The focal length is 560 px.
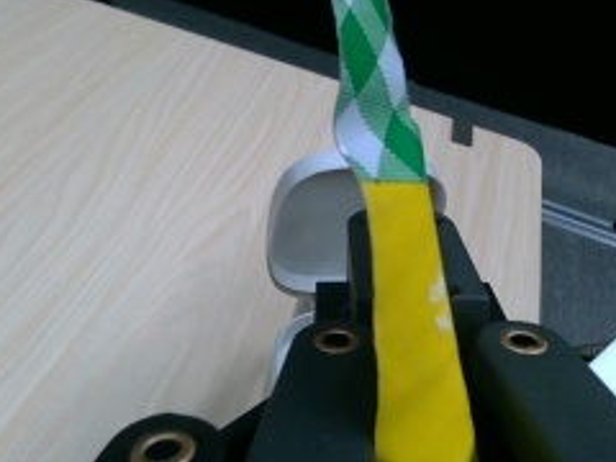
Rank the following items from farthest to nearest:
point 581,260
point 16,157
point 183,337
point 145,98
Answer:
point 581,260, point 145,98, point 16,157, point 183,337

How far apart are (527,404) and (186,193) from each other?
1.301 feet

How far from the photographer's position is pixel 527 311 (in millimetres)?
406

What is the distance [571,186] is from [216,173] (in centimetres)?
139.2

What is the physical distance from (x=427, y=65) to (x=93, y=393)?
1.288 meters

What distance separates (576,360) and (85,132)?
1.518ft

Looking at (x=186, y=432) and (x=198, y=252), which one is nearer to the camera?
(x=186, y=432)

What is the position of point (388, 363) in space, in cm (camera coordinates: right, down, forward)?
(1.0, 1.6, 6.8)

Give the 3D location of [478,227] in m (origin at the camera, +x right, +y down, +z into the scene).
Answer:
(0.144, -0.003, 0.460)

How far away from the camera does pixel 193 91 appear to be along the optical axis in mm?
525

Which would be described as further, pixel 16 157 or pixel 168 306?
pixel 16 157

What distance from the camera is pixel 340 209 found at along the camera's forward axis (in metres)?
0.238

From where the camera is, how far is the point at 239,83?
54.6 centimetres

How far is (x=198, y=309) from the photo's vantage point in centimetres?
36.9

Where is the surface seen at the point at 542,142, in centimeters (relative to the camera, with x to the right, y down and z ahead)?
(73.0, -27.6, 167.7)

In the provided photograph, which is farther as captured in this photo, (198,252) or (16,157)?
(16,157)

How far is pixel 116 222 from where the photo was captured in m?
0.408

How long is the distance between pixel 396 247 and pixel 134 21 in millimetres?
590

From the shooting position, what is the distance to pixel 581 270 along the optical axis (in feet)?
4.386

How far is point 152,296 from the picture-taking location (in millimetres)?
370

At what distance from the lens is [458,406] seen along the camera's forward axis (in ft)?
0.211

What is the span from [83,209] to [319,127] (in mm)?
218

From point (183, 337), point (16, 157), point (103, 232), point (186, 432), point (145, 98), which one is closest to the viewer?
point (186, 432)
